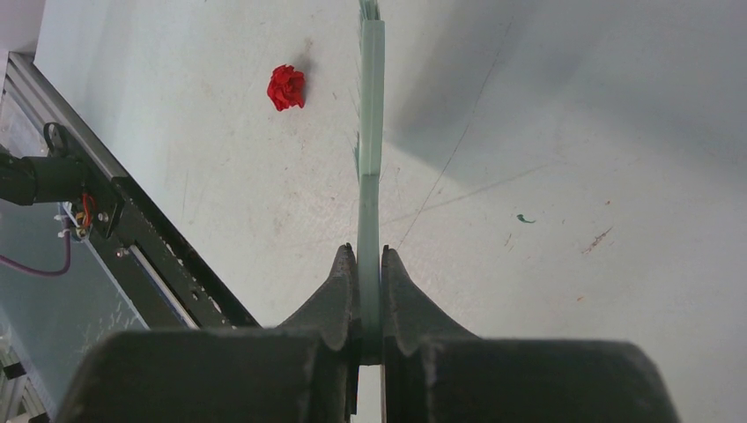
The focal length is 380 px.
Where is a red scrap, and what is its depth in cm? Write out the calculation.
Position in the image: (286, 81)
Opposite edges: (285, 65), (285, 108)
Span in the image = 108 − 65 = 43 px
True span ≈ 3.7 cm
Distance from the camera = focal length × true span / span in the image = 380 × 3.7 / 43 = 32.7 cm
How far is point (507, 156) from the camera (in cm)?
26.6
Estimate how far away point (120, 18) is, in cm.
48.2
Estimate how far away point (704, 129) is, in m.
0.212
